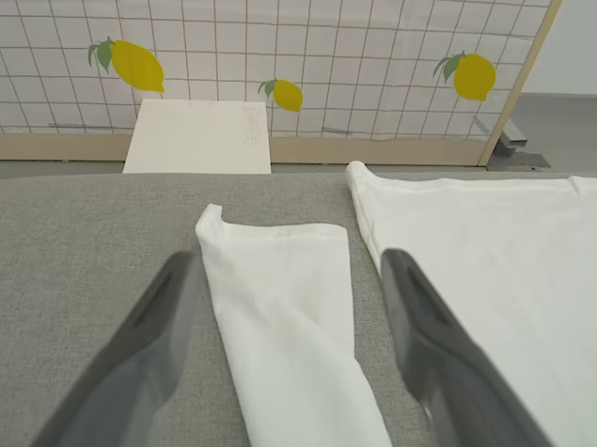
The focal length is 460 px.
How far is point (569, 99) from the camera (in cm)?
111.9
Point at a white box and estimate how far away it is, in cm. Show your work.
Position in the image: (197, 136)
Edge pixels: (133, 136), (268, 137)
Apparent size = sqrt((268 - 133)^2 + (137 - 136)^2) = 135 px
True size: about 22.1 cm
Depth = focal length * true size / apparent size = 460 * 22.1 / 135 = 75.3 cm
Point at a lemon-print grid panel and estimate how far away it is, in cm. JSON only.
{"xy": [233, 4], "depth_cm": 71.7}
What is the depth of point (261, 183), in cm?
37.2
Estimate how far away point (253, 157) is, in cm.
73.2
